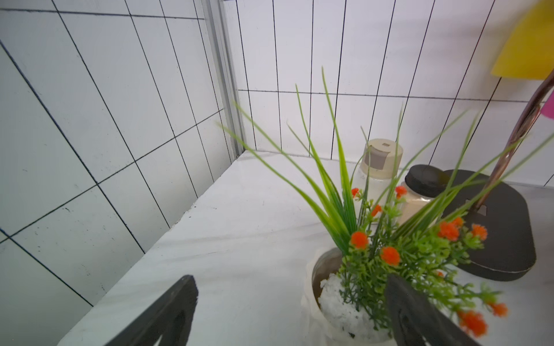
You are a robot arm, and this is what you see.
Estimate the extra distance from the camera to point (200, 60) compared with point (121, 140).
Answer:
11.5 centimetres
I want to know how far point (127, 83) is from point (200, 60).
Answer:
15.9 centimetres
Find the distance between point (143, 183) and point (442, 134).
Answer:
56.1 centimetres
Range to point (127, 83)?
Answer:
28.2 centimetres
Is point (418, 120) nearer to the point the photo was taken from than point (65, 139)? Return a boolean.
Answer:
false
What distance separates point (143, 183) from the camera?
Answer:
31.9 centimetres
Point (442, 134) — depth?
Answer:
39.0 centimetres
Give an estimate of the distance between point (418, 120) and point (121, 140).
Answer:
52.2 centimetres
